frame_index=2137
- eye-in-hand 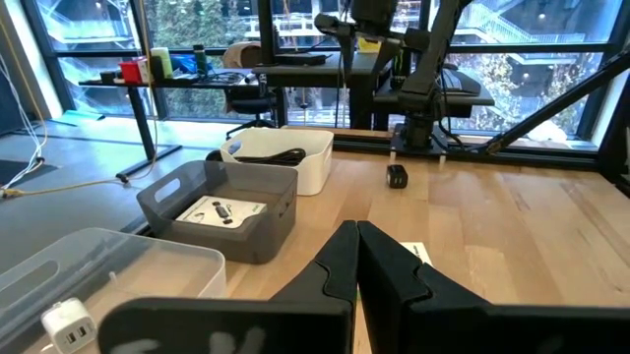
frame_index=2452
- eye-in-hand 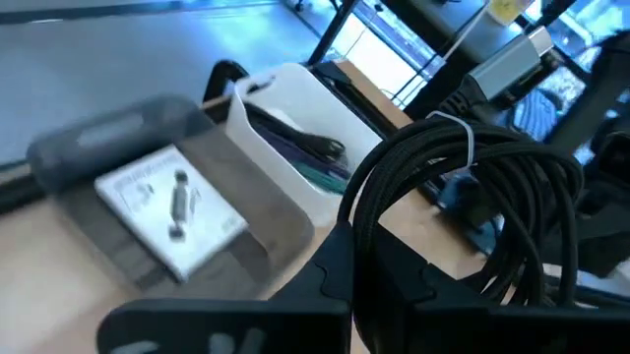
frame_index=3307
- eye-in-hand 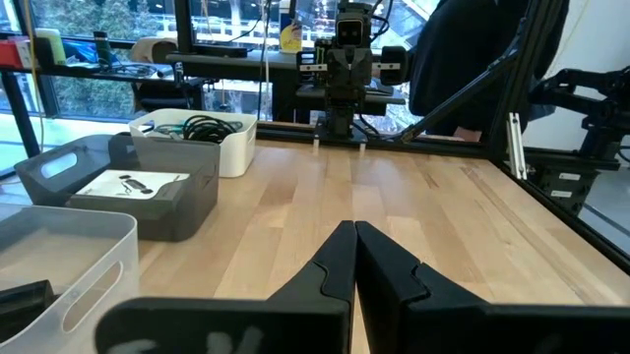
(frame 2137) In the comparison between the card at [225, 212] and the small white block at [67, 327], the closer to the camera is the small white block.
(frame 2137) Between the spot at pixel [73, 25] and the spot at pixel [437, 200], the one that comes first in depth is the spot at pixel [437, 200].
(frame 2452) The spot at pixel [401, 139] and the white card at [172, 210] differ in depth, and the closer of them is the spot at pixel [401, 139].
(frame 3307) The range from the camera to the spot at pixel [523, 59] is 644 mm.
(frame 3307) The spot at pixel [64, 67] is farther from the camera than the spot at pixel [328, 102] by 1180 mm.
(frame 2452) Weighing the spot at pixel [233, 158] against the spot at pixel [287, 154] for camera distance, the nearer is the spot at pixel [233, 158].
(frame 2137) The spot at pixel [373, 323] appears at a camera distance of 82 mm.
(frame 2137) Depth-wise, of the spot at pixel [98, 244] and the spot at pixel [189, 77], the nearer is the spot at pixel [98, 244].
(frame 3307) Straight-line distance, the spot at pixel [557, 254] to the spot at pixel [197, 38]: 1204 mm.
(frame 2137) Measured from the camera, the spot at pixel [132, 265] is 395 mm away.
